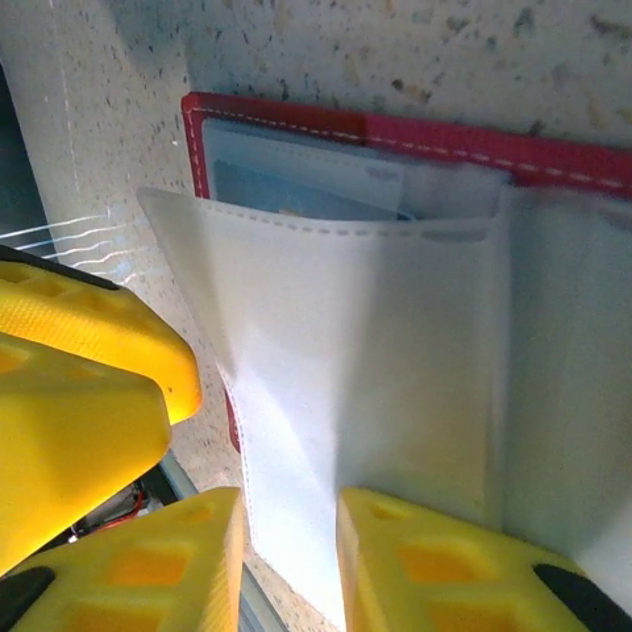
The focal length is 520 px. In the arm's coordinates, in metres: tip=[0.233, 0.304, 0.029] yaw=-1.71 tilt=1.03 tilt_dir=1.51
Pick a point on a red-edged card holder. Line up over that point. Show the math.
Red-edged card holder: at (386, 132)
Going straight down, the gripper lands at: (320, 497)
Gap right in the picture ≈ -0.004 m
Gap up in the picture ≈ 0.063 m
Picture right, in the arm's axes = (cos(yaw), sin(yaw)) = (cos(-1.71), sin(-1.71)) = (-0.139, -0.990)
Picture up, in the arm's axes = (-sin(yaw), cos(yaw)) = (0.990, -0.139)
Move = gap right · picture right + gap up · picture up = -0.004 · (-0.139, -0.990) + 0.063 · (0.990, -0.139) = (0.063, -0.005) m
New position = tip + move = (0.233, 0.304) + (0.063, -0.005) = (0.296, 0.299) m
Distance to move = √(0.063² + (-0.005)²) = 0.063 m
Lined up already (within 0.02 m)? 0.063 ≥ 0.02, so no
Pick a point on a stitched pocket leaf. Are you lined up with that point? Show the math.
Stitched pocket leaf: at (346, 331)
Going straight down, the gripper lands at: (320, 497)
Gap right in the picture ≈ 0.003 m
Gap up in the picture ≈ 0.038 m
Picture right, in the arm's axes = (cos(yaw), sin(yaw)) = (cos(-1.71), sin(-1.71)) = (-0.139, -0.990)
Picture up, in the arm's axes = (-sin(yaw), cos(yaw)) = (0.990, -0.139)
Move = gap right · picture right + gap up · picture up = 0.003 · (-0.139, -0.990) + 0.038 · (0.990, -0.139) = (0.037, -0.008) m
New position = tip + move = (0.233, 0.304) + (0.037, -0.008) = (0.270, 0.296) m
Distance to move = √(0.037² + (-0.008)²) = 0.038 m
Lined up (within 0.02 m)? 0.038 ≥ 0.02, so no
